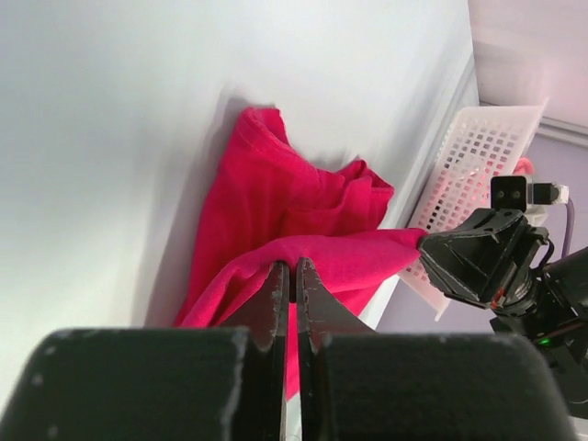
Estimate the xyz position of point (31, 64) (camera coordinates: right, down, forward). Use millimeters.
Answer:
(-72, -42, 97)

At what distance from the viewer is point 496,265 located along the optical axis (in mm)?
328

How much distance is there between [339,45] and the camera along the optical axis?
0.214 m

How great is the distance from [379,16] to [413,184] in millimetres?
302

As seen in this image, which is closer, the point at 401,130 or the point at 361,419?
the point at 361,419

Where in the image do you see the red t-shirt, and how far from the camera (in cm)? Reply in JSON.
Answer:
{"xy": [276, 211], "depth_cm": 20.7}

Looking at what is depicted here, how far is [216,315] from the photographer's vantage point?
0.539 ft

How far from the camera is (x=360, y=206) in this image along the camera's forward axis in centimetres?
26.5

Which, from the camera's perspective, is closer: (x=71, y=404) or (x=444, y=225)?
(x=71, y=404)

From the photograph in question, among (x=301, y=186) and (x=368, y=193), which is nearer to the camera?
(x=301, y=186)

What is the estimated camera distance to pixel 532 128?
1.533ft

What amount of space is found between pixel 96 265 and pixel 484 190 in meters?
0.502

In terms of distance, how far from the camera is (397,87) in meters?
0.312

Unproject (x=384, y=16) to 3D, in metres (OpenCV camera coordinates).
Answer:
(0.060, -0.136, 0.240)

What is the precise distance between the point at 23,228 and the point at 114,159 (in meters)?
0.035

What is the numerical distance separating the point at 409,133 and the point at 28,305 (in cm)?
36.8

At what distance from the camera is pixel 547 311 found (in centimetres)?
36.8

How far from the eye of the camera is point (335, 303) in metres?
0.095
